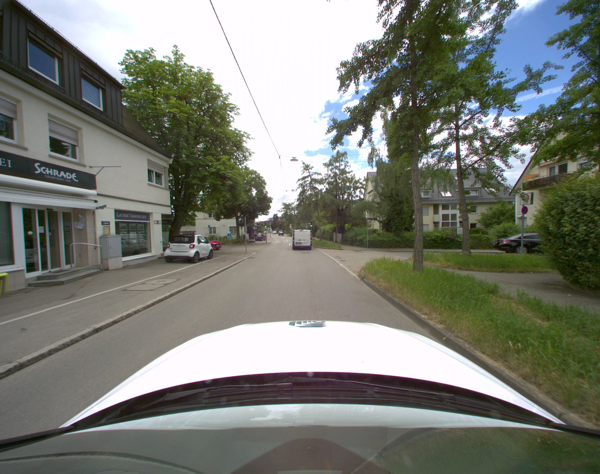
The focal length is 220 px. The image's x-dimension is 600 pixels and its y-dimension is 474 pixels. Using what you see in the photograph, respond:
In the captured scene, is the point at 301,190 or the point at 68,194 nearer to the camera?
the point at 68,194

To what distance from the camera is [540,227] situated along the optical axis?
622 centimetres

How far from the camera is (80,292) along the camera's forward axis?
20.3 feet

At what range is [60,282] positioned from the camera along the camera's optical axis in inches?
283

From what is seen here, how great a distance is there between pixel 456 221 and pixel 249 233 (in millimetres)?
33028

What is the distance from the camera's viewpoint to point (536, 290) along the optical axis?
18.4ft

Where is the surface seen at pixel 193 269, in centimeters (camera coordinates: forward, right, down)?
(999, -493, 150)

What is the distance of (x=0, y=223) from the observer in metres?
6.31

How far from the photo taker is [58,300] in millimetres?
5547

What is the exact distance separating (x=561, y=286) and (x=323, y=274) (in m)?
6.62

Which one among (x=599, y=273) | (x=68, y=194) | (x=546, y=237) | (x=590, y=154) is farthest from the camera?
(x=590, y=154)

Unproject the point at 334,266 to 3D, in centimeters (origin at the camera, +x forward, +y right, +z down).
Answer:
(1077, 143, 144)

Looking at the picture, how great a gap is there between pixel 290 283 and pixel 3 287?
804 cm

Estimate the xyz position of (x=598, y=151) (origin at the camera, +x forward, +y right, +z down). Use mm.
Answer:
(10093, 13247, -3747)

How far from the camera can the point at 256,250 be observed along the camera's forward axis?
849 inches

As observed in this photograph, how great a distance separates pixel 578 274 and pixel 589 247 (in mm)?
747

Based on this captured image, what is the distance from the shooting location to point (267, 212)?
106 feet

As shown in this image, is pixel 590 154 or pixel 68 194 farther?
pixel 590 154

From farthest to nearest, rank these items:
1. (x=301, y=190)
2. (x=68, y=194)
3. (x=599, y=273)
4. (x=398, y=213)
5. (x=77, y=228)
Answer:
(x=301, y=190), (x=398, y=213), (x=77, y=228), (x=68, y=194), (x=599, y=273)

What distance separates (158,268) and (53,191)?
4.35m

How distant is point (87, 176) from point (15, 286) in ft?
14.9

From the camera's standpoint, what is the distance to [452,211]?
114 feet

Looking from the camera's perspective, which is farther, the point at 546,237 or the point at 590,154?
the point at 590,154
